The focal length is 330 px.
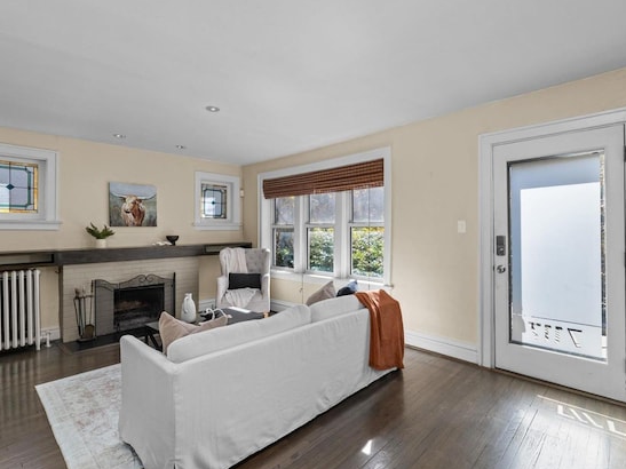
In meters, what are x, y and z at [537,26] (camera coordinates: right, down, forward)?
(1.29, -1.19, 1.84)

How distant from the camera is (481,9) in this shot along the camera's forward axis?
171 centimetres

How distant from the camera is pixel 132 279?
4.53 m

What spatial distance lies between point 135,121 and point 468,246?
3.62m

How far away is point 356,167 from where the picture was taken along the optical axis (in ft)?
13.4

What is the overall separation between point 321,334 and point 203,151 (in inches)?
141

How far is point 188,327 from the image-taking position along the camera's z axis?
1986mm

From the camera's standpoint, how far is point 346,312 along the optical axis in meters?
2.62

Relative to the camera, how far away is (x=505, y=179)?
290 cm

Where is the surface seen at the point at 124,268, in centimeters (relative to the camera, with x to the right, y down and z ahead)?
(-246, 44, 450)

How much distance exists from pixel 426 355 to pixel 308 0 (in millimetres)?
3165

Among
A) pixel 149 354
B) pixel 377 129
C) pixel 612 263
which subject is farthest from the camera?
pixel 377 129

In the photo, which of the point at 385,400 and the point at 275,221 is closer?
the point at 385,400

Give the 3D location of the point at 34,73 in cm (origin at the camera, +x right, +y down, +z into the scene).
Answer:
(-202, -117, 253)

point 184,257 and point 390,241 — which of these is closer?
point 390,241

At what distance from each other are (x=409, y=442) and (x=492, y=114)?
275 cm

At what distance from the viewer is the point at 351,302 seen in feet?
8.92

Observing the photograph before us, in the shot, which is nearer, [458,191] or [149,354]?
[149,354]

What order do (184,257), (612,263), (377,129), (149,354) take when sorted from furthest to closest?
(184,257)
(377,129)
(612,263)
(149,354)

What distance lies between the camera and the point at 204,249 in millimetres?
5092

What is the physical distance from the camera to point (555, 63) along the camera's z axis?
7.36ft

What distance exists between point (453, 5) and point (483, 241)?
2.02m

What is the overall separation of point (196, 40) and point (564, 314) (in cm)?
336
